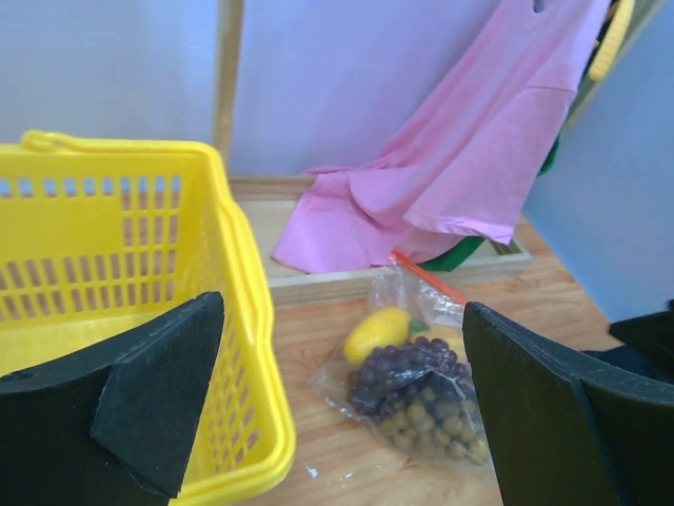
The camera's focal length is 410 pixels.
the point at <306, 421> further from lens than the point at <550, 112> yes
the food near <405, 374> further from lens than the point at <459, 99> no
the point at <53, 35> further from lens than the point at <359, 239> no
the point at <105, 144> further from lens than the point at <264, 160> no
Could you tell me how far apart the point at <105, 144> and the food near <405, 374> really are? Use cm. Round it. The distance of the point at <105, 144> from the food near <405, 374> is about 38 cm.
